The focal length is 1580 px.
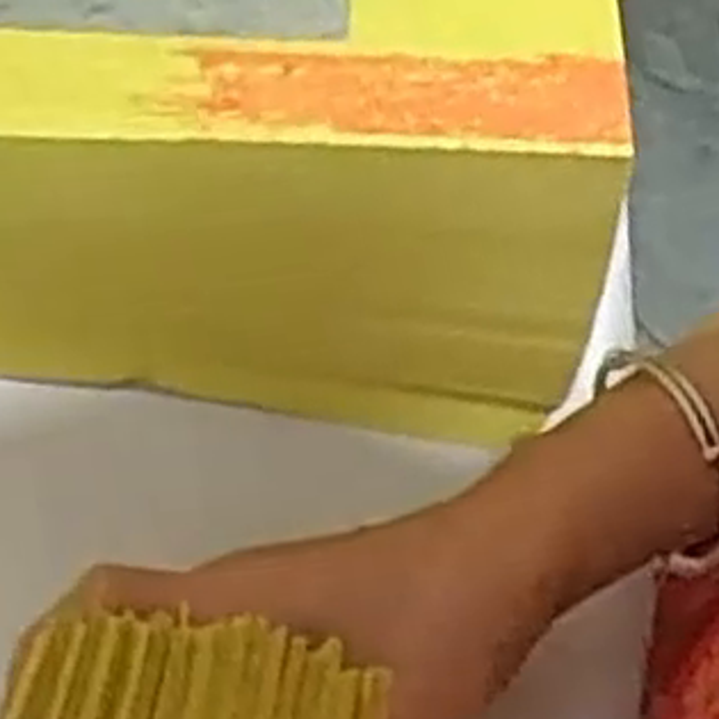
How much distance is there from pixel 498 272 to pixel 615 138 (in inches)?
2.20

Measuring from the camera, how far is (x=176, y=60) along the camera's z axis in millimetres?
389

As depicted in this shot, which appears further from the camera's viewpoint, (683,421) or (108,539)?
(108,539)

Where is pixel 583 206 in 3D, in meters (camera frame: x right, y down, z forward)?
(0.056, -0.038, 0.394)

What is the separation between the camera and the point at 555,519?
391 mm

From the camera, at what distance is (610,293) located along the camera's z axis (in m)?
0.41

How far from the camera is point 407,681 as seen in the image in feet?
1.26

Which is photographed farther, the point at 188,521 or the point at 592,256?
the point at 188,521

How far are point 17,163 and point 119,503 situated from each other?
141 mm

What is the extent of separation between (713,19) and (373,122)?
148.2 cm

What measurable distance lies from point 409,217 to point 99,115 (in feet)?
0.27

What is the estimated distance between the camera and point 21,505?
489 mm

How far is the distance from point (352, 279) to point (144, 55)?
0.277 feet

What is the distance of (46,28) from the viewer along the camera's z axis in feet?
1.28

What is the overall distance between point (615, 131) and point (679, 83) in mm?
1370

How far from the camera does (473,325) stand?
44.5 centimetres

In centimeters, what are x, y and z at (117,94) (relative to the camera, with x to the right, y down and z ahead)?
(-6.0, -6.5, 38.4)

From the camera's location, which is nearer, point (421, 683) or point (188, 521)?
point (421, 683)

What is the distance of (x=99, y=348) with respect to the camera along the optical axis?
473 mm

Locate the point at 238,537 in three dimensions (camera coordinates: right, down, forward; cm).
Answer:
(-3.8, 5.5, 49.8)

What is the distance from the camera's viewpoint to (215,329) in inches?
18.04
